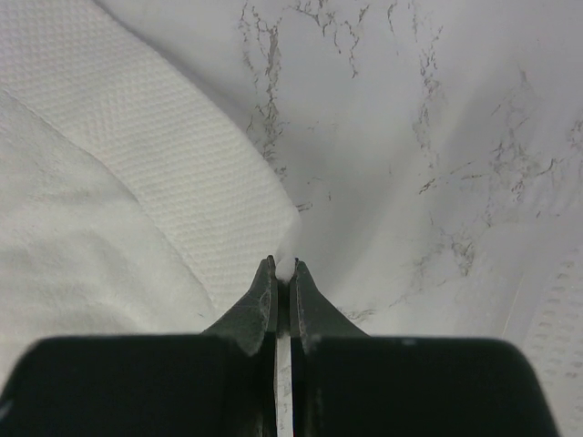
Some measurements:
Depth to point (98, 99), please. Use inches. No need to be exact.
I'd estimate 8 inches.
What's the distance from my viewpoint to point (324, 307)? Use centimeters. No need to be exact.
It's about 9 centimeters away.
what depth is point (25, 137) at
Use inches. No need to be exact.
The depth is 8 inches.
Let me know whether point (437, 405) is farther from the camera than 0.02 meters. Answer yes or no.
yes
